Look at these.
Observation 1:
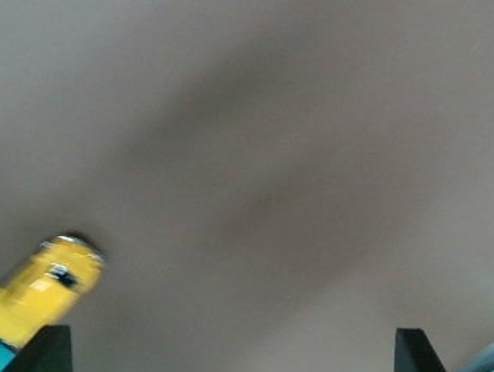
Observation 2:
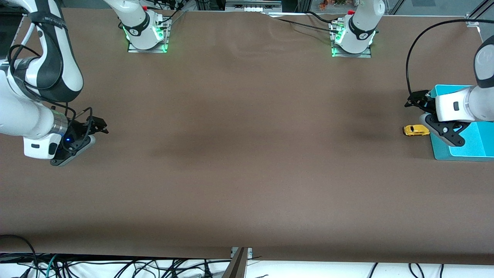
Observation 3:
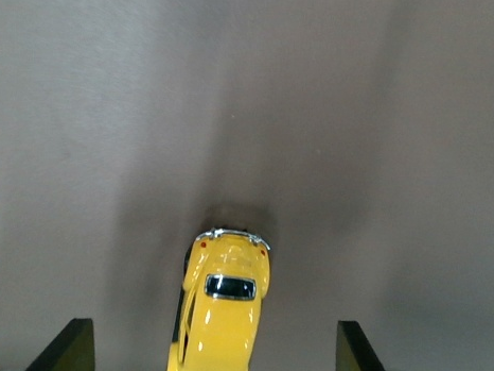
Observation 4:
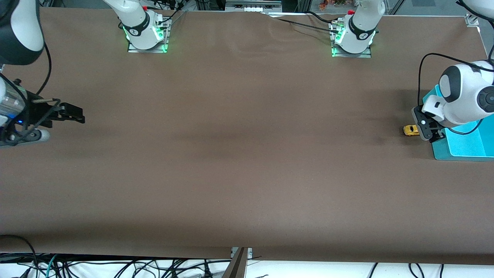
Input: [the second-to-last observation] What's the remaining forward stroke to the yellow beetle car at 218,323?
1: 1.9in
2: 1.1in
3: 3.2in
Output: 2
